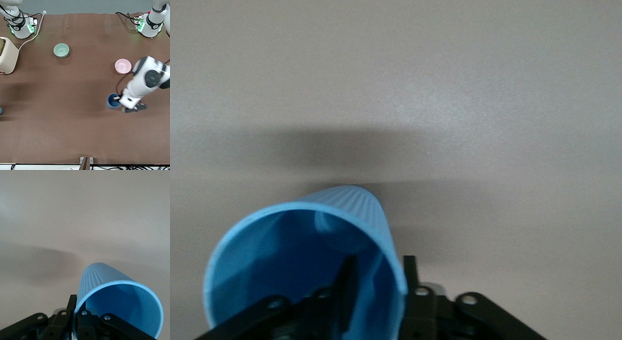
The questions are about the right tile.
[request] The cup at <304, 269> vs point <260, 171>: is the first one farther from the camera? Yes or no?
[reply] No.
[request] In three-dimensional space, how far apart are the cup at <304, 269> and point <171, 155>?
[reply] I get 13.9cm.
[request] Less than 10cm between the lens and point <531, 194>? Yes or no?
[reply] No.
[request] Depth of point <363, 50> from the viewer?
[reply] 19.9cm or so.
